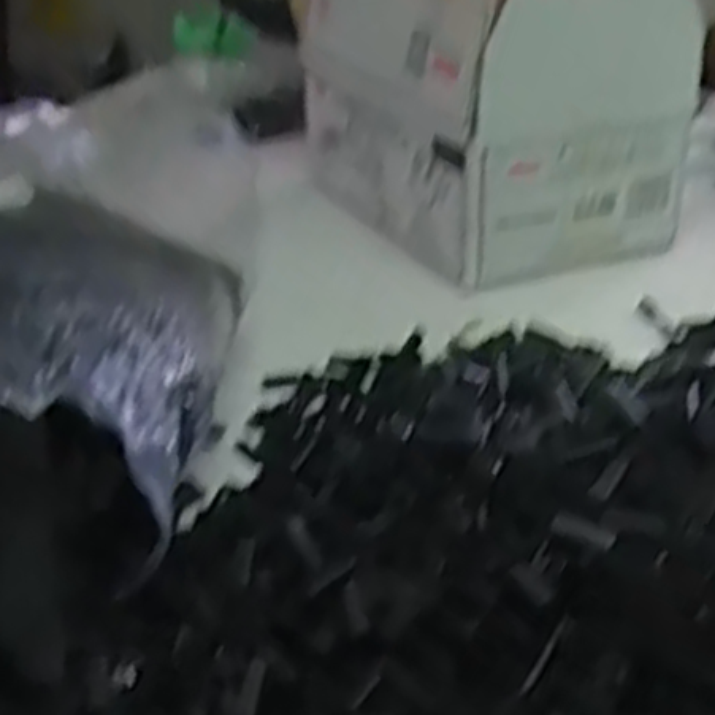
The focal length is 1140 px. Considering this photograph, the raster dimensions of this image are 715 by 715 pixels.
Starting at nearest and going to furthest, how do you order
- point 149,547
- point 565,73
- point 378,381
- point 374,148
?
point 149,547
point 378,381
point 565,73
point 374,148

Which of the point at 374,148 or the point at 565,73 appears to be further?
the point at 374,148

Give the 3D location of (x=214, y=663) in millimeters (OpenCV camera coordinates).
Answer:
(-53, 114, 422)

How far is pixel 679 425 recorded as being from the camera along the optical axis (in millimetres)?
428

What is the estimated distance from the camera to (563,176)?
0.779 meters

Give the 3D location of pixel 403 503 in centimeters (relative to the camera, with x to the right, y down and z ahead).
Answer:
(1.7, 5.5, 42.3)

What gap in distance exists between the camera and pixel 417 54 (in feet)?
2.570

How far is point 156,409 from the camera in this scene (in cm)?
47.0

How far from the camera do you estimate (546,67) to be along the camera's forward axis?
0.735 metres

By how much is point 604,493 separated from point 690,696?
0.076 meters

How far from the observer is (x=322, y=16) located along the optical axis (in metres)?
0.923

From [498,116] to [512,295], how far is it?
125mm

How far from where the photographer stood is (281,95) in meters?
1.126

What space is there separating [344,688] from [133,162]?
28.26 inches

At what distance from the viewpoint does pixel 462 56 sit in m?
0.735

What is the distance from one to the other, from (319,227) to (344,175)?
0.328 ft

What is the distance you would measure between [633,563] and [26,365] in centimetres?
25.0

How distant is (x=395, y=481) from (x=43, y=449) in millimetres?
148

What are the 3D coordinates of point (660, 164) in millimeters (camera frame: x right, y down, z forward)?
(215, -137, 808)

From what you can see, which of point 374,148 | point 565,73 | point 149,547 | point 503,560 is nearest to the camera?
point 503,560

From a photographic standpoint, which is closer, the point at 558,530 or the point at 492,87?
the point at 558,530

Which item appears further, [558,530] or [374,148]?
[374,148]

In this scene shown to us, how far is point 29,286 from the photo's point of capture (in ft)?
1.641
